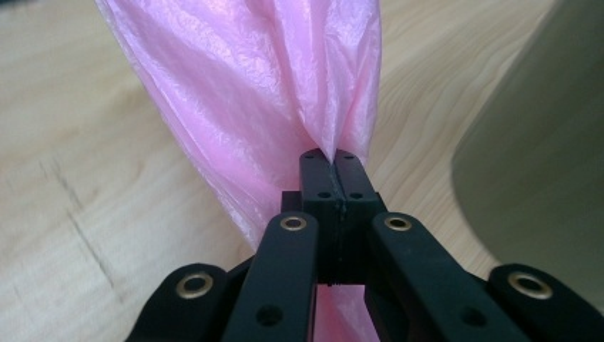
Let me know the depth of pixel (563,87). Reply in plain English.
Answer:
I'd say 14.2 centimeters.
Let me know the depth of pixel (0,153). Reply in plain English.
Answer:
I'd say 21.8 centimeters.
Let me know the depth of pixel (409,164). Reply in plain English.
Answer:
I'd say 24.9 centimeters.
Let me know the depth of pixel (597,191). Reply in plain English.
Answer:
I'd say 14.3 centimeters.
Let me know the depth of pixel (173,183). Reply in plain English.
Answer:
I'd say 21.8 centimeters.
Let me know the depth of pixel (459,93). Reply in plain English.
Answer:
I'd say 30.2 centimeters.
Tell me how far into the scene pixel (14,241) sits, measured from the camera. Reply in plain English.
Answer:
Roughly 18.8 centimeters.
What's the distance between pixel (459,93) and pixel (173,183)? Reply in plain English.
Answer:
Estimated: 27.3 centimeters.
